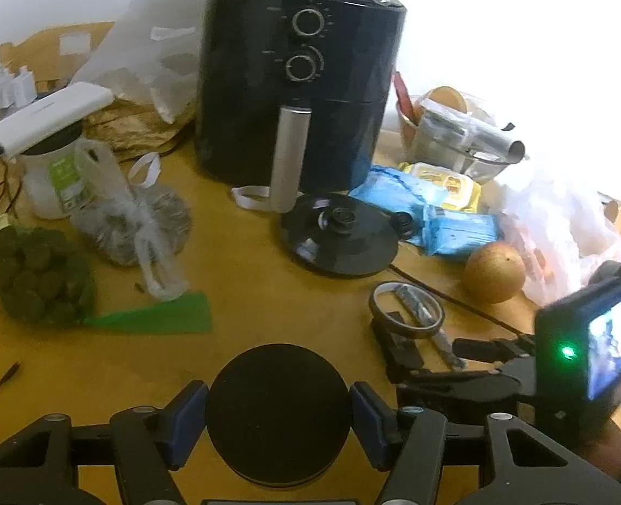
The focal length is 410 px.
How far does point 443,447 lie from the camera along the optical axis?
8.0 cm

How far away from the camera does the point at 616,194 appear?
0.824 meters

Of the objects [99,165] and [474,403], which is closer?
[474,403]

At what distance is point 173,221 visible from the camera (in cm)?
43.8

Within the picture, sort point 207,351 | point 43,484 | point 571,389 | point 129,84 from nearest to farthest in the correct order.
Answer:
point 43,484, point 571,389, point 207,351, point 129,84

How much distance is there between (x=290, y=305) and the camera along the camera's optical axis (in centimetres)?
42.3

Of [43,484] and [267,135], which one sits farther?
[267,135]

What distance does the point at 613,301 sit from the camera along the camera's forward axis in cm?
18.3

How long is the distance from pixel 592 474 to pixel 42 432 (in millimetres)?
122

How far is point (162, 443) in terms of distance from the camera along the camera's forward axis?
0.085m

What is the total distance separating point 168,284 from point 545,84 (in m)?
0.832

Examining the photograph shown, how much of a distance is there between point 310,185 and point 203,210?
0.138m

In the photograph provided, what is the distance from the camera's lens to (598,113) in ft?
2.406

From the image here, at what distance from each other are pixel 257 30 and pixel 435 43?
465mm

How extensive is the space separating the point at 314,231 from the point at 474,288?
0.195 m

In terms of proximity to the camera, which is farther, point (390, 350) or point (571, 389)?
point (390, 350)

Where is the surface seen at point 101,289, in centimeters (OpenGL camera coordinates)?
(-20.6, -3.3, -36.8)

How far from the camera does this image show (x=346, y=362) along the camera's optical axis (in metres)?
0.381

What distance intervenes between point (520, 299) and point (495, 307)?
0.150 ft

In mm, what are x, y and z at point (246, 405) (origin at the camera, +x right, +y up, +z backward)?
(-20, -49, -123)

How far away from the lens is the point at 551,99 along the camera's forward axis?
2.419ft

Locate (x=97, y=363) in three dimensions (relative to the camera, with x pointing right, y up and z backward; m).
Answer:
(-0.191, -0.096, -0.321)

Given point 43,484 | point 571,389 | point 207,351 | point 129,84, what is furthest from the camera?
point 129,84
